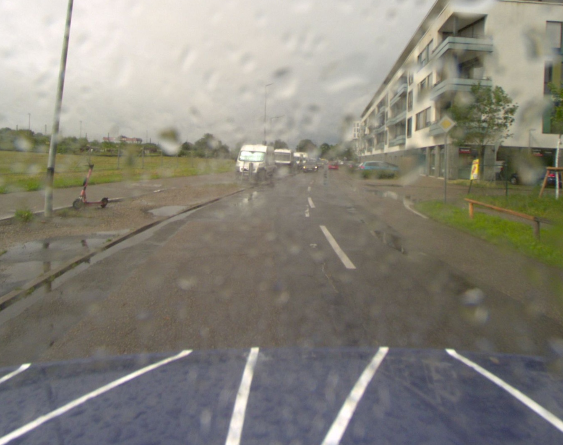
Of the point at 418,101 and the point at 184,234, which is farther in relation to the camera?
the point at 418,101

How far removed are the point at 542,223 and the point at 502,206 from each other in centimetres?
281

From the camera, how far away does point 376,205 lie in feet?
47.0

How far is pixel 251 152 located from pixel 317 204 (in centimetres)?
1367

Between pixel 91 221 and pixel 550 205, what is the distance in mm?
14848

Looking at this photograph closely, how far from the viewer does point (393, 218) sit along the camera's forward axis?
1117cm

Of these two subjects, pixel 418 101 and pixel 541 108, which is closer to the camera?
pixel 541 108

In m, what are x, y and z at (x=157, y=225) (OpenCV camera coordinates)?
(-2.99, 0.05, 9.05)

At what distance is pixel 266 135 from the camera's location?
3532 centimetres

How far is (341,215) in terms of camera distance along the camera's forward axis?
11.1 m

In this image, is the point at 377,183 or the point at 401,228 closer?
the point at 401,228

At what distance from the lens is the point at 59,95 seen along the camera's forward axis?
26.6ft

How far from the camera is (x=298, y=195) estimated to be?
16.6m

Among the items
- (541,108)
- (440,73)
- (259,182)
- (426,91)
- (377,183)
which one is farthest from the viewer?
(426,91)

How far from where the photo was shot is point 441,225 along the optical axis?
10396 millimetres

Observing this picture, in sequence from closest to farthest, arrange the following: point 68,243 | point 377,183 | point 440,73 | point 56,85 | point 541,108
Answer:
point 68,243, point 56,85, point 377,183, point 541,108, point 440,73

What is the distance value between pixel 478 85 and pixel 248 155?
55.1 feet

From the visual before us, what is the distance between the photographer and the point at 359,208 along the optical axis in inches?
509

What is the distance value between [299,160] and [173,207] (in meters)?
46.5

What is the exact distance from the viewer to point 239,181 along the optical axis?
79.3ft

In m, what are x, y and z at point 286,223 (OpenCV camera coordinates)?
(0.08, -0.03, 9.57)

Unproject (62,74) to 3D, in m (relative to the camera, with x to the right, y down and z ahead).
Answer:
(-5.10, -3.38, 8.07)

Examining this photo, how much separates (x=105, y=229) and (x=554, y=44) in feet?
133
